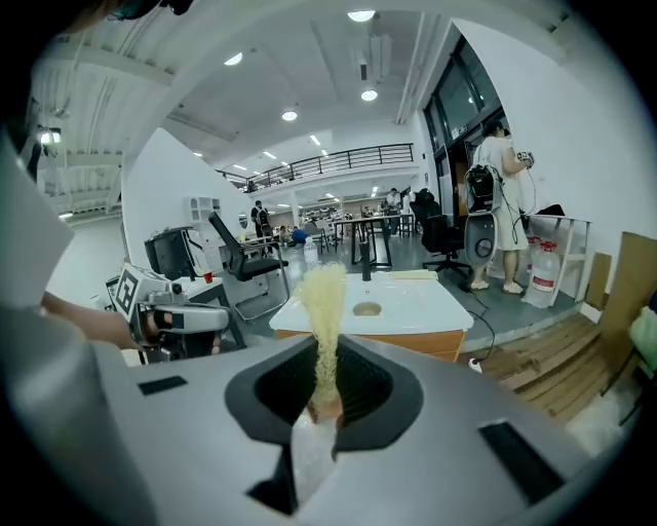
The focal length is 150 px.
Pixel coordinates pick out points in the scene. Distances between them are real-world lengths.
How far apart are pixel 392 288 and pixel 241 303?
67.91 inches

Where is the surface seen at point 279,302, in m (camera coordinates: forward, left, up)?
(1.629, 0.548, -0.490)

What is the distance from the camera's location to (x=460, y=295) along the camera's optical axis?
1.22 metres

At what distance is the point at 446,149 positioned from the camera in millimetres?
3189

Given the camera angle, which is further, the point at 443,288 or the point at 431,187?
the point at 431,187

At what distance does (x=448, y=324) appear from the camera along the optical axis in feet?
1.14

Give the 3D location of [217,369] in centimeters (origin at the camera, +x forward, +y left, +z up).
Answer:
(5.3, 5.1, -5.1)

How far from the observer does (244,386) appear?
4.7 centimetres

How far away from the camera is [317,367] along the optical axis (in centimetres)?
9.6

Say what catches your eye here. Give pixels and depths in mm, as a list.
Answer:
- yellow sponge (323,299): 101 mm

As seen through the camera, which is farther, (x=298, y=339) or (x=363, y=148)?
(x=363, y=148)

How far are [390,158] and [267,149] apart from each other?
16.050 feet

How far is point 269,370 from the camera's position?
0.200 ft

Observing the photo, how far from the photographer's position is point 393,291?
58.8cm

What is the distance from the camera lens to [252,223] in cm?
516.7

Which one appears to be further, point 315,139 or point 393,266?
point 315,139

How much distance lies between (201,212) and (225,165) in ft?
11.11

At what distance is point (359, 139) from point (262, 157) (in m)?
4.05
